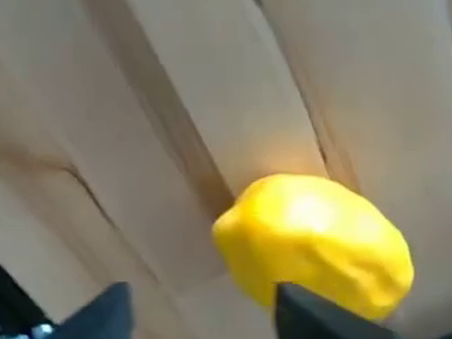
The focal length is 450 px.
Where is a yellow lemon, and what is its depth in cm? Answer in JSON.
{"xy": [313, 246], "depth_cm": 14.1}
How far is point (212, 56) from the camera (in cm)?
14.6
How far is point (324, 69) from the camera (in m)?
0.150
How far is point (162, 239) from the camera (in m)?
0.180
